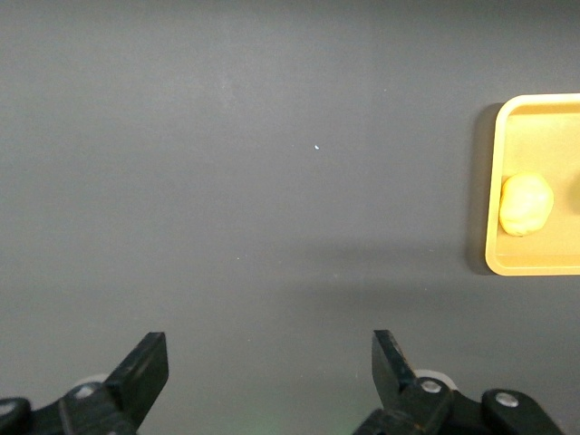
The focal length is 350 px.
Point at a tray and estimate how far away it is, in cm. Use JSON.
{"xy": [536, 126], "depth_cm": 51.3}
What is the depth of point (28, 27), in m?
0.509
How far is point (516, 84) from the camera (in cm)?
50.5
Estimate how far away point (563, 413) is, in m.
0.606
